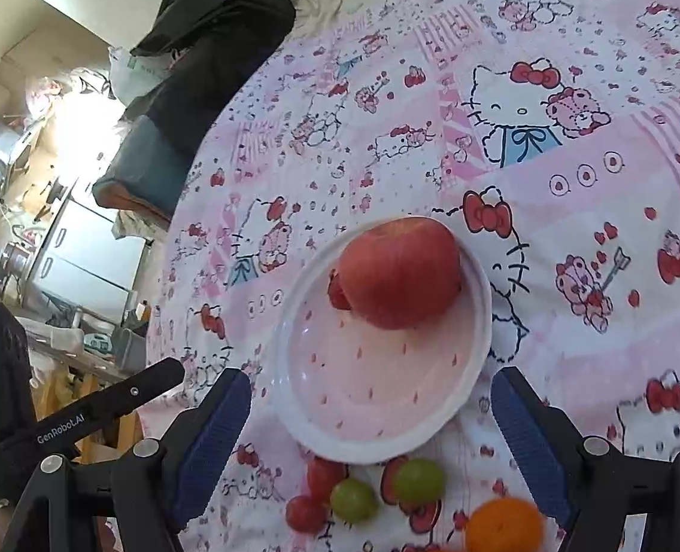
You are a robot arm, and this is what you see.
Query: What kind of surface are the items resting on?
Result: They are on a pink and white cloth printed with cartoon cats and bears.
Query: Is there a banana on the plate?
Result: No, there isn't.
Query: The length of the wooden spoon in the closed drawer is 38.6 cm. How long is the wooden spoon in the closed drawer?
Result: The wooden spoon is 38.6 cm long.
Query: Say the depth of the apple @ <400, 273>. (Unit: cm) Leave out the unit.
Result: 22.8
Query: From where this photo was taken, how far away is the sheet @ <655, 75>, in cm? Leave out the unit.
Result: 17.7
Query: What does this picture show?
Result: A robot gripper is positioned over a patterned cloth with a plate holding a large red fruit, and some small red and green round items and an orange one lie nearby.
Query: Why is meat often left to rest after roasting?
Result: Resting lets the juices settle back into the meat so that fewer run out when it is cut.
Query: Checking: how far is the black garment @ <211, 20> from the white plate @ <469, 385>, in cm? Leave out the unit.
Result: 118.3
Query: closer to camera: the black garment @ <211, 20> or the white plate @ <469, 385>?
Result: white plate
